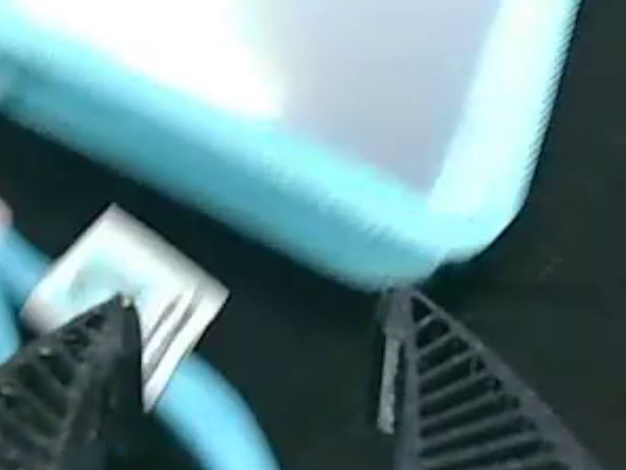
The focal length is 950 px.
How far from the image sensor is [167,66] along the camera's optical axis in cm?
22.1

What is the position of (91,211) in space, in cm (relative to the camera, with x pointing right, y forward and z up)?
(-4.9, 20.7, 0.5)

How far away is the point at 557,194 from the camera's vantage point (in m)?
0.236

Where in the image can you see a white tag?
[129,287]

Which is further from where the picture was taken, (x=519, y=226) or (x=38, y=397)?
(x=519, y=226)

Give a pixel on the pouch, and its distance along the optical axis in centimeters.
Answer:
[310, 30], 23.7 centimeters

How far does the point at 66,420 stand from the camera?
0.340 ft

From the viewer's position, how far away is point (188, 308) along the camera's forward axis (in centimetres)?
20.4

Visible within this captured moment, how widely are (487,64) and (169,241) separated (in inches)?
3.77

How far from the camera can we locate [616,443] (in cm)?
21.7

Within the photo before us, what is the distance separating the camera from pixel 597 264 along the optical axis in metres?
0.231

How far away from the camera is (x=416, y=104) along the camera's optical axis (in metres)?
0.237

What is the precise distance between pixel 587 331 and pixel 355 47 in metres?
0.086

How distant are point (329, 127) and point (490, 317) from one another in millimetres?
56

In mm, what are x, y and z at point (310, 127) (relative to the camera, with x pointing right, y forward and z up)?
(0, 227, 25)

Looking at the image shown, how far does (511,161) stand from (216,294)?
0.260 ft

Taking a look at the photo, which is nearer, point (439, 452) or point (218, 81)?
point (439, 452)

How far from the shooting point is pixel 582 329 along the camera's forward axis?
224 millimetres
